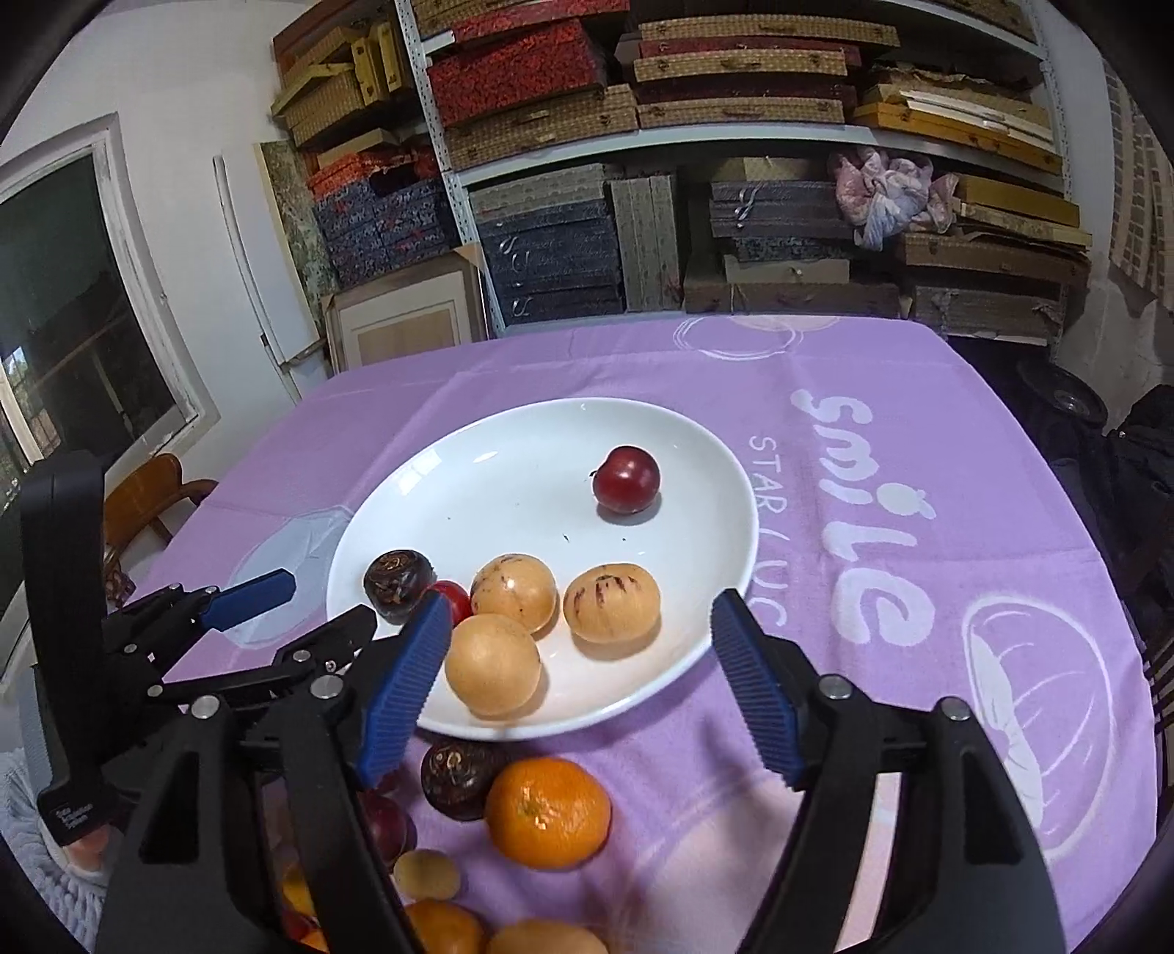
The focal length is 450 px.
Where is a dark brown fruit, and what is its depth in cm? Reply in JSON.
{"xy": [456, 778], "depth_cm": 15.3}
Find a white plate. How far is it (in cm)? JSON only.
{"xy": [469, 470], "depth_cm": 33.5}
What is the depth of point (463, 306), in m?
1.199
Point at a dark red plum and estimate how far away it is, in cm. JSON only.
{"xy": [624, 481], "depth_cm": 25.5}
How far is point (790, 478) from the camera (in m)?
0.279
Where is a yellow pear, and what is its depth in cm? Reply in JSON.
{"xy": [493, 664], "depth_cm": 16.3}
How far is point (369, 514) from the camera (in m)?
0.291
